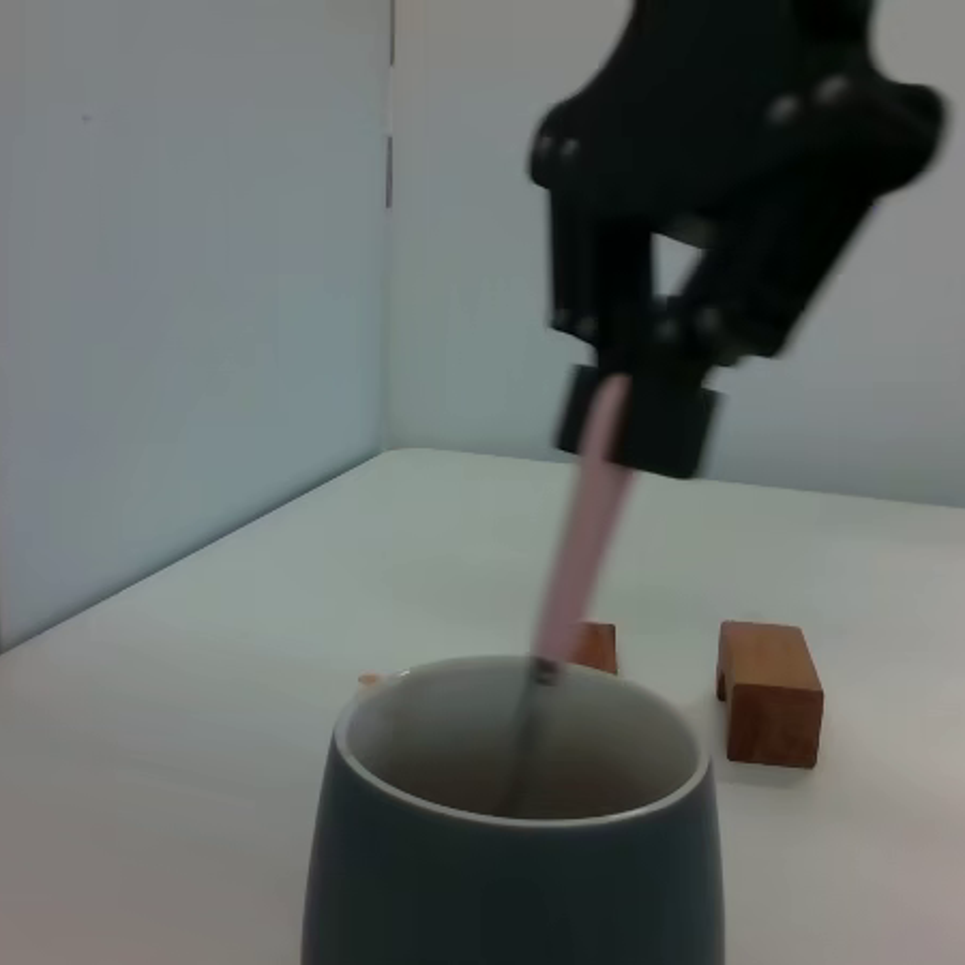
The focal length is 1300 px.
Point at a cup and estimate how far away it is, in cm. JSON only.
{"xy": [457, 916], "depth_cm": 24.0}
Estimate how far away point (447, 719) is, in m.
0.299
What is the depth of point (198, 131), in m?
0.607
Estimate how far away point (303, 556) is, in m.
0.661
